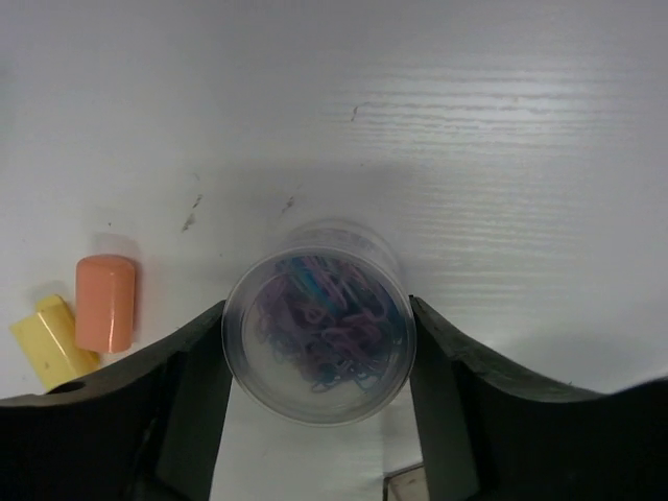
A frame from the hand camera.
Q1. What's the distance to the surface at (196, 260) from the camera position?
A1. Around 0.18 meters.

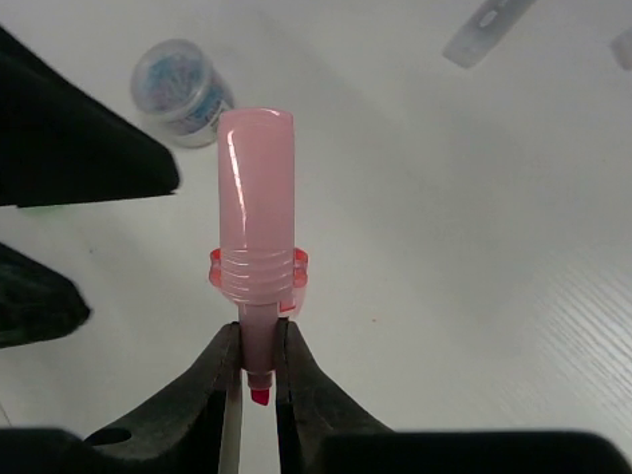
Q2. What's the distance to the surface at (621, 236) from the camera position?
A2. Around 0.31 meters.

